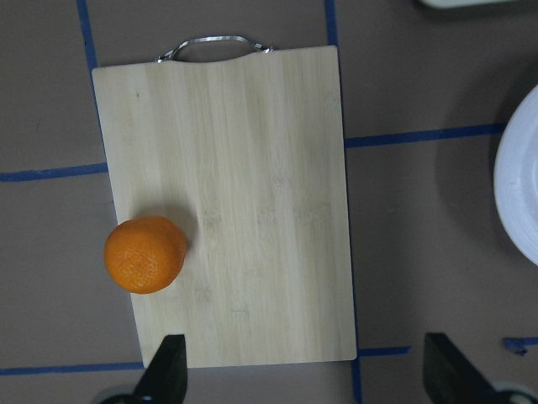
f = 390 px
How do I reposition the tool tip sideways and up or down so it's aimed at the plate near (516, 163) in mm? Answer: right: 217 mm / up: 71 mm
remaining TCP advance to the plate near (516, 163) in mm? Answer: 217 mm
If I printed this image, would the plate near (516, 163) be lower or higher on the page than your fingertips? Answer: higher
